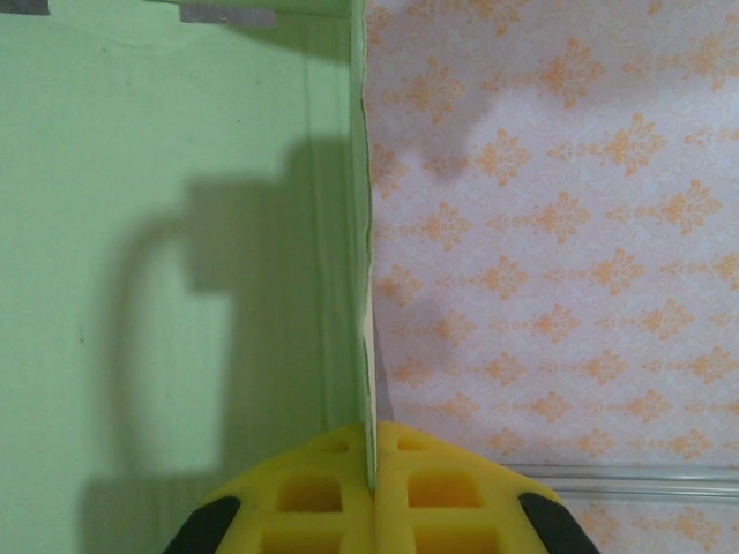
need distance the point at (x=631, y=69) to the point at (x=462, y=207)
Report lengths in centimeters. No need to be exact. That's roughly 20 centimeters.
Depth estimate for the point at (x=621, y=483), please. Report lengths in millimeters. Approximately 643 millimeters.
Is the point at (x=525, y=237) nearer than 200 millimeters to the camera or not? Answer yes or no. No.
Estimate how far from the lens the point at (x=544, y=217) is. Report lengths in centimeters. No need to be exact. It's 48 centimeters away.
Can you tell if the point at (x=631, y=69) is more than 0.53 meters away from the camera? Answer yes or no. No.
